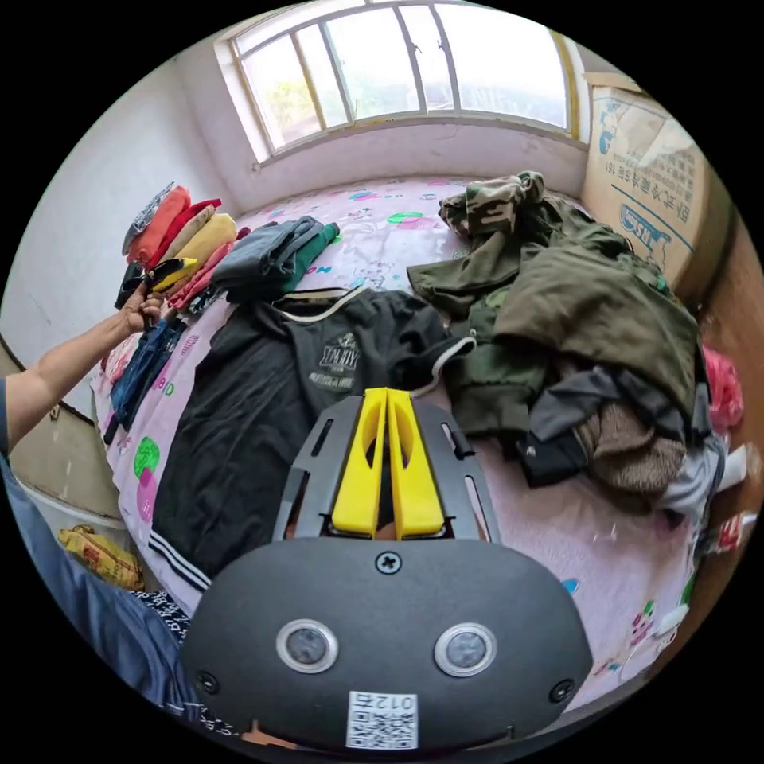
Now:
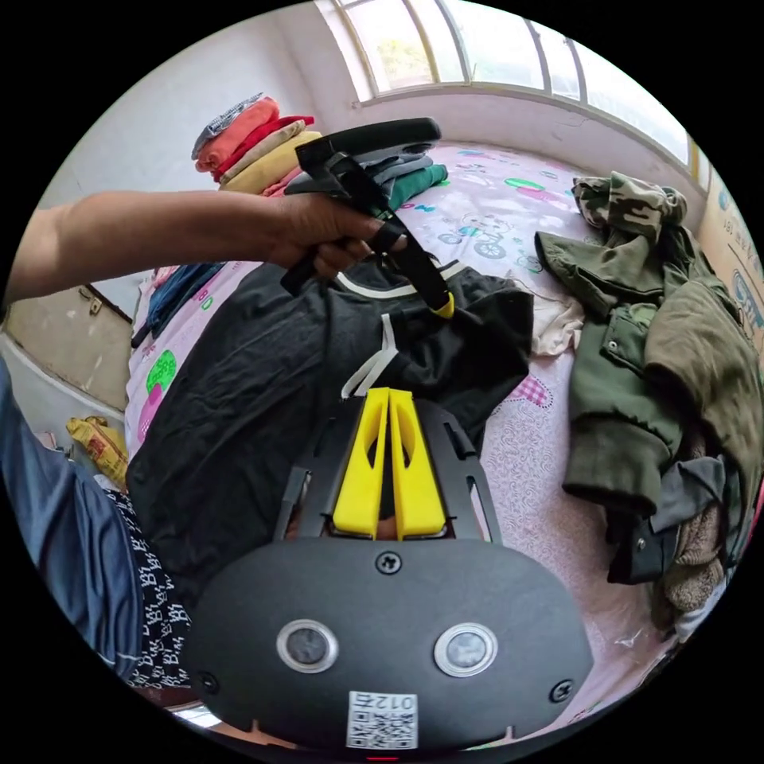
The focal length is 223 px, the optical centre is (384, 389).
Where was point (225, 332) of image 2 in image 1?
[195, 409]
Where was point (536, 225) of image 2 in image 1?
[414, 255]
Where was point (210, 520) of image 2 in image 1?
[226, 550]
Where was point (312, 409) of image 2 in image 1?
[278, 444]
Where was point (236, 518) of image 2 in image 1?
[246, 540]
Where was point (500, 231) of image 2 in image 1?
[383, 273]
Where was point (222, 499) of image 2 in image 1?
[231, 531]
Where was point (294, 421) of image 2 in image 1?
[268, 456]
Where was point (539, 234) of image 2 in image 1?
[408, 269]
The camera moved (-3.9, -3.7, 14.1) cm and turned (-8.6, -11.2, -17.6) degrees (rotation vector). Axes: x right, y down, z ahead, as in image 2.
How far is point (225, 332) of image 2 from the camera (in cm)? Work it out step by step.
Same point in image 1: (195, 409)
Lens distortion: too large to triangulate
Depth ≈ 39.1 cm
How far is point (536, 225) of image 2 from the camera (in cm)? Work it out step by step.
Same point in image 1: (414, 255)
Lens distortion: too large to triangulate
Depth ≈ 38.2 cm
